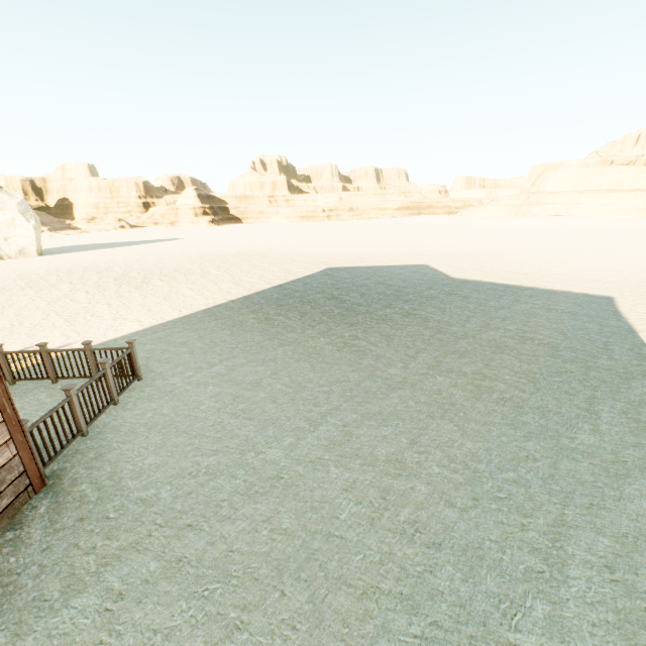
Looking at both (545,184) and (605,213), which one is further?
(545,184)

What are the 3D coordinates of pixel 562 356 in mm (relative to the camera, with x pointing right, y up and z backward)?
(6164, -869, -8305)

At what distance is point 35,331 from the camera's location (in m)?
11.2

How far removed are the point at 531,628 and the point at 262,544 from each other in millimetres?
2809

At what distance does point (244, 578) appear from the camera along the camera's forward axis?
351 cm

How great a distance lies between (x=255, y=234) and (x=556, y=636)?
5345cm

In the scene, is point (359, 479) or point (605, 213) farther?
point (605, 213)

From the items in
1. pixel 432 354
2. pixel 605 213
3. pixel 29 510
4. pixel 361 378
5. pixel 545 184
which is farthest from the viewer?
pixel 545 184

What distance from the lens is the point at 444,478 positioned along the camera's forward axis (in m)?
4.71

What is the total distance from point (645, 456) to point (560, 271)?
55.1 feet

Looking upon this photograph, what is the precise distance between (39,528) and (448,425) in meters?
6.20

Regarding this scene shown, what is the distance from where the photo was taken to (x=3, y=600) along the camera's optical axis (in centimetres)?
338

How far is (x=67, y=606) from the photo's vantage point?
10.9ft

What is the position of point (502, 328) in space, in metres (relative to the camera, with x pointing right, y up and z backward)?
(5.71, -0.18, -10.29)

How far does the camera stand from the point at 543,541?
381 centimetres

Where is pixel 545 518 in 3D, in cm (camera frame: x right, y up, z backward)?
(281, -247, -408)

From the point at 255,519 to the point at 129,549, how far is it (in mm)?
1480

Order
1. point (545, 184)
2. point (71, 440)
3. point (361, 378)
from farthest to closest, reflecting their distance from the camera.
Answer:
point (545, 184) → point (361, 378) → point (71, 440)

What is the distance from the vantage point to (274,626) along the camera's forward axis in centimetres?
310

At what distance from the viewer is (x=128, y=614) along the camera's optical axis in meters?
3.23

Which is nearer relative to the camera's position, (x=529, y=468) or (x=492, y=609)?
(x=492, y=609)

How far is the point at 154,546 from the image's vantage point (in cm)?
387

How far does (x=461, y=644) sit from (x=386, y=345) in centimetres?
675
